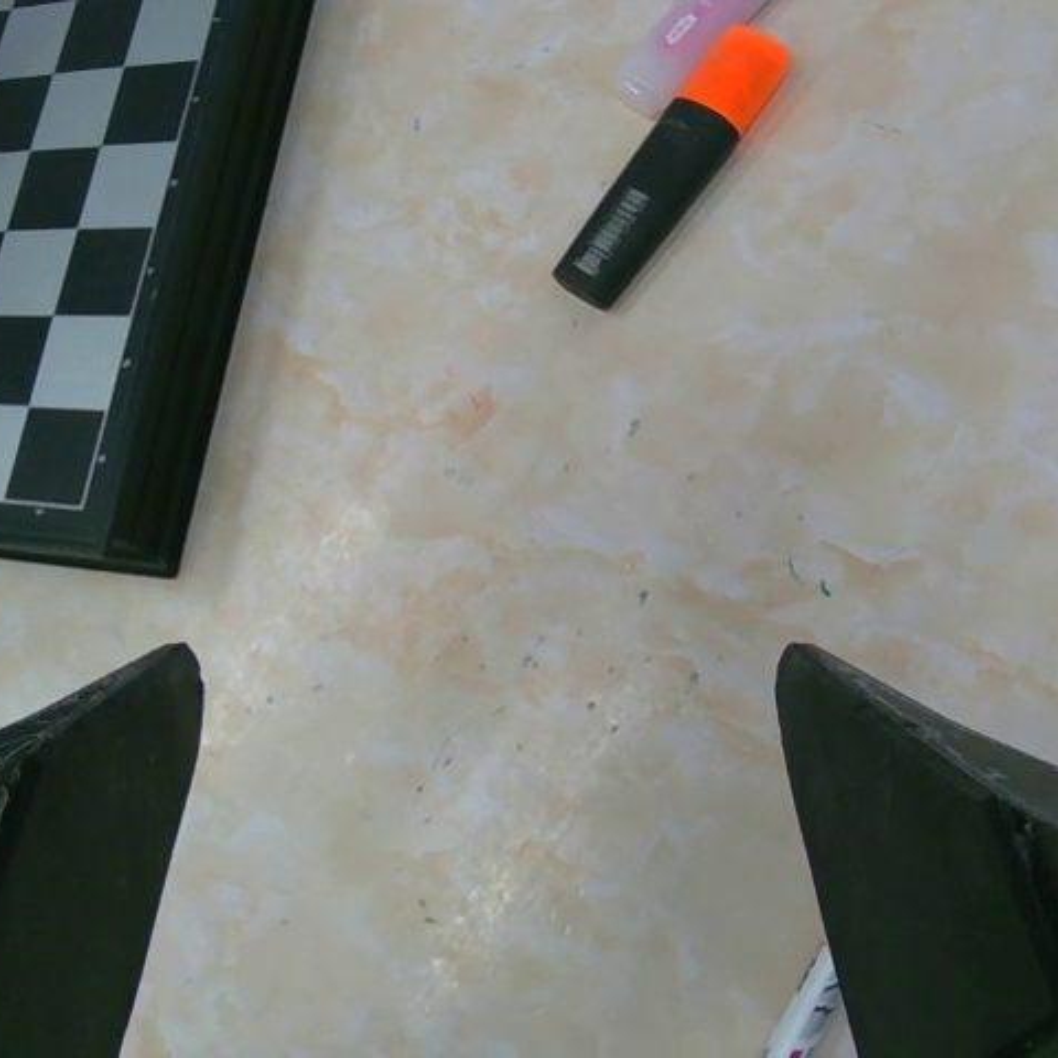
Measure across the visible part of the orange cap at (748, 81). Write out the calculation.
Real span ~ 2.5 cm
Endpoints: (709, 55), (770, 96)
Apparent span = sqrt((770 - 709)**2 + (96 - 55)**2) = 73 px
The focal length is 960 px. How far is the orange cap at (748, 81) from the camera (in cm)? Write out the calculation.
Depth = focal length * real span / apparent span = 960 * 2.5 / 73 = 32.9 cm
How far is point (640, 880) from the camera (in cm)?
27.7
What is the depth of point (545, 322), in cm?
33.2
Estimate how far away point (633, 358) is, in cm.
31.9
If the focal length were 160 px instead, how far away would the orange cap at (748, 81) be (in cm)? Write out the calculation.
Depth = focal length * real span / apparent span = 160 * 2.5 / 73 = 5.5 cm
